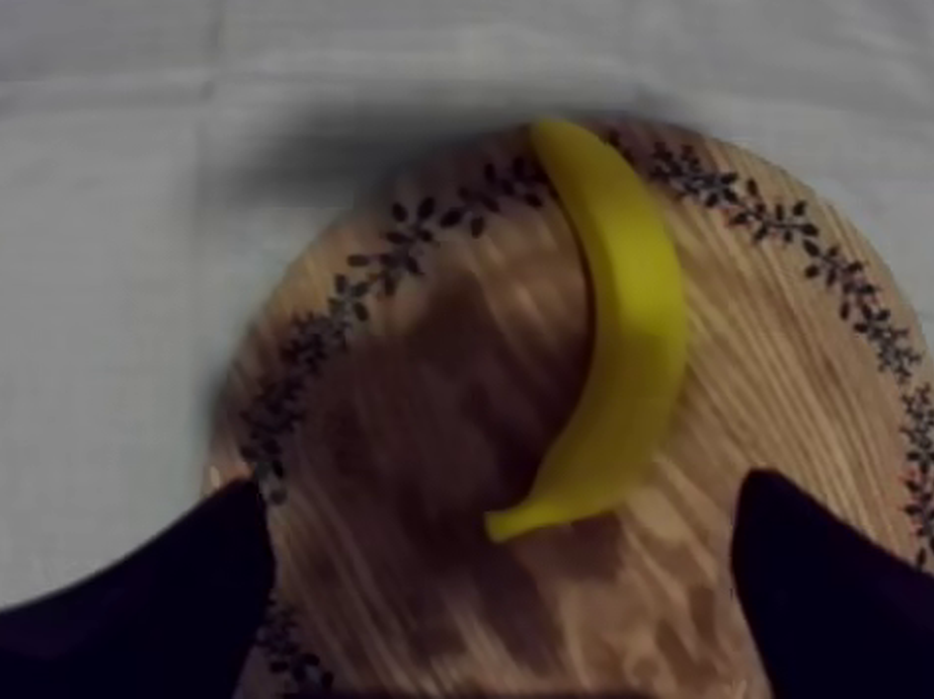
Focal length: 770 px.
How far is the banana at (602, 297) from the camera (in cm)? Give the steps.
Actual size ~ 12.5 cm
Endpoints: (578, 519), (619, 154)
Size in the image = sqrt((619 - 578)**2 + (519 - 154)**2) = 367 px
Distance from the camera = focal length * actual size / size in the image = 770 * 12.5 / 367 = 26.2 cm
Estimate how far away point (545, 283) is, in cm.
27.8
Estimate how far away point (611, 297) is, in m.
0.256
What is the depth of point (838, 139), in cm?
30.3
